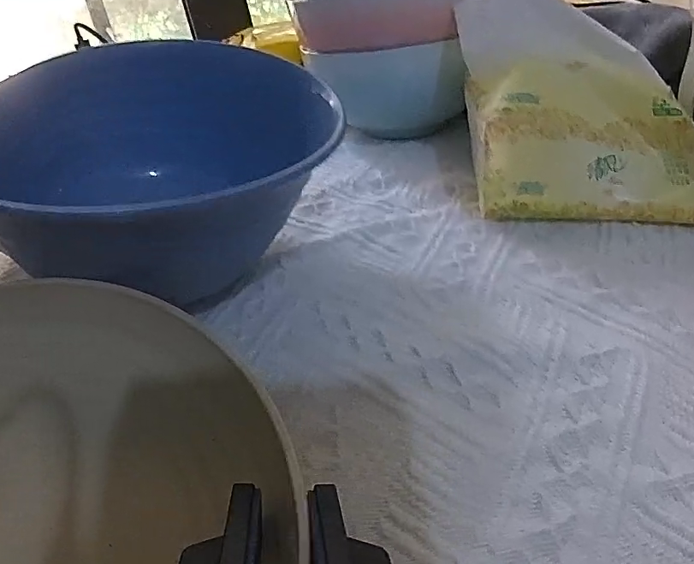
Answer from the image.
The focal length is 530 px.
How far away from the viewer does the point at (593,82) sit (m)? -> 0.213 m
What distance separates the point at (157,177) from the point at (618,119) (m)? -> 0.221 m
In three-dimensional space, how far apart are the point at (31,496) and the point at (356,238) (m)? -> 0.179 m
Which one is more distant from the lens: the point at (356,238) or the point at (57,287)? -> the point at (356,238)
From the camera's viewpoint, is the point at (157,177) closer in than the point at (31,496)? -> no
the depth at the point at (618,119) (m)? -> 0.206 m
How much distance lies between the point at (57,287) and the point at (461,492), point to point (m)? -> 0.145 m
